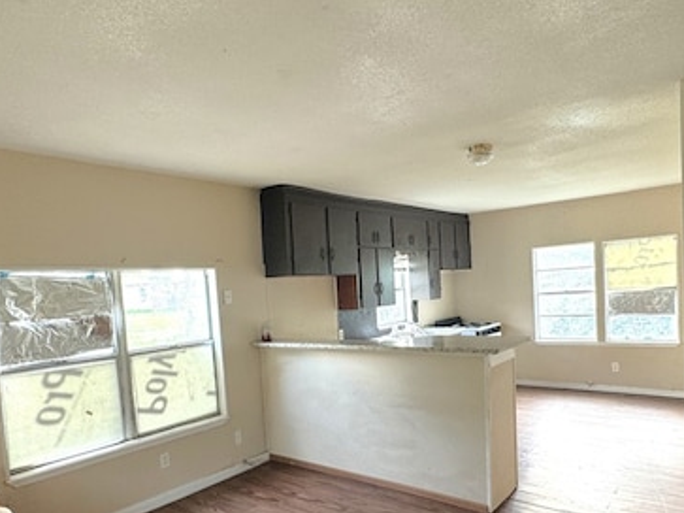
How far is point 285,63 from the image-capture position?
2022mm

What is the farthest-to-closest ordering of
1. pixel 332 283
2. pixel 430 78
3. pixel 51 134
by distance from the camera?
pixel 332 283 → pixel 51 134 → pixel 430 78

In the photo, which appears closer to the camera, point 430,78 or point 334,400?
point 430,78

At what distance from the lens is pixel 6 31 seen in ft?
5.63

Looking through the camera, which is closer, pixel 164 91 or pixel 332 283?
pixel 164 91

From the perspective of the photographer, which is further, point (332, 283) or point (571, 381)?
point (571, 381)

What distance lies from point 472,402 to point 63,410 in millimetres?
2643

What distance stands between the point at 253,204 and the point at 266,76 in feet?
7.17

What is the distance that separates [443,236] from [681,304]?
2.81 metres

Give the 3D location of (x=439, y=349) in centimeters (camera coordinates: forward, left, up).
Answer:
(308, -65, -64)

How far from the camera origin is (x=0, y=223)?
2830 millimetres

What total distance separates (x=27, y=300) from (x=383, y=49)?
2556mm

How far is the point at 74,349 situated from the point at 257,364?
1.46 meters

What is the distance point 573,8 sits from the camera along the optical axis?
1719mm

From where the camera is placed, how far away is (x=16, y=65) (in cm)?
194

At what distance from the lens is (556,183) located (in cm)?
478

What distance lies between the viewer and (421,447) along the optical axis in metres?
3.13

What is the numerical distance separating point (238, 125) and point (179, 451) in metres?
2.37

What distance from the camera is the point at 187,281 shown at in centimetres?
382

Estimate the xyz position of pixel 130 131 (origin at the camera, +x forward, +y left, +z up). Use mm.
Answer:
(2711, 1138, 651)

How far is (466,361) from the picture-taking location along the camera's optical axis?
2971 millimetres

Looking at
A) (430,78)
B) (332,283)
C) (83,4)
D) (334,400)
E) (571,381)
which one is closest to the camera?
(83,4)

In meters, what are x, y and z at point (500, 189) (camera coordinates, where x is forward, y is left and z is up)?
(4.99, -1.64, 0.65)
